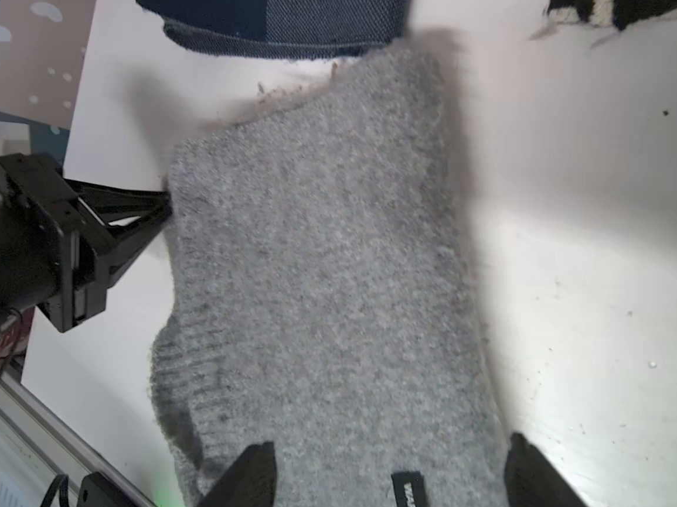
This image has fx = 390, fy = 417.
The camera sees pixel (638, 326) at a depth of 184 mm.
Measured from the camera, pixel (9, 383) is 505 mm away.
Taking depth into account, pixel (648, 69) and pixel (330, 267) are 196 mm apart.
Relative to pixel (648, 69), pixel (138, 19) is further back by 221 mm.
The distance from the camera to pixel (330, 267) comes out to 233 mm.
Relative to the camera, pixel (504, 157) sits at a depth of 218 mm.
Seen from the camera, pixel (249, 74) lies at a depth of 322 mm.
